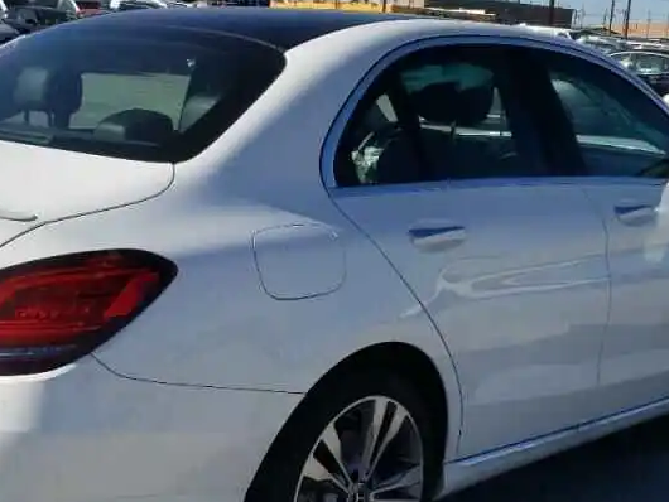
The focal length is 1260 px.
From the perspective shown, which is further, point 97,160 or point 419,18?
point 419,18

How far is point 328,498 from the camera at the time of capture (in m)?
3.29

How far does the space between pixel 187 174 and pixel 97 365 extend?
0.60 metres

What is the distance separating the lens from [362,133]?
3.50m

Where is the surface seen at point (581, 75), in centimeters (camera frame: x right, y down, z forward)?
(85, -61, 451)

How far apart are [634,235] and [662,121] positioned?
708mm

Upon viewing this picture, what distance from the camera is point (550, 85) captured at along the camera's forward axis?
433 cm

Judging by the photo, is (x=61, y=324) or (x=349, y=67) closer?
(x=61, y=324)

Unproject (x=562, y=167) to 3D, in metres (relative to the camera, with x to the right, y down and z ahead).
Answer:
(0.74, -0.27, 4.19)

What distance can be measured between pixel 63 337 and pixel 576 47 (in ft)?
8.42

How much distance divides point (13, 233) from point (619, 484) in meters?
2.82

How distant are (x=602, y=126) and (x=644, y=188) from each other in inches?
10.2

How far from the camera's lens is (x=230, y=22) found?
394cm

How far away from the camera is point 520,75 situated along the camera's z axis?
4.24 metres

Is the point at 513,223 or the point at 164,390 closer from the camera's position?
the point at 164,390

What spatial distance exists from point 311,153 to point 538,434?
128 centimetres

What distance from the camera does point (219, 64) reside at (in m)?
3.54

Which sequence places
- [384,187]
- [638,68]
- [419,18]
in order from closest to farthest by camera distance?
[384,187] < [419,18] < [638,68]

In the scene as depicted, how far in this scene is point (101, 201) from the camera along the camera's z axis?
285 centimetres

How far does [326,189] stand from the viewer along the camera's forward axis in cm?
328

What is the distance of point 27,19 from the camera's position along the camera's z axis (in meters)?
37.1

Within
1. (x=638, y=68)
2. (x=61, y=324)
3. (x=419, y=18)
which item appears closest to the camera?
(x=61, y=324)

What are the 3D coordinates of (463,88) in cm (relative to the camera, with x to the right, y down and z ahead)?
(40, -50, 397)
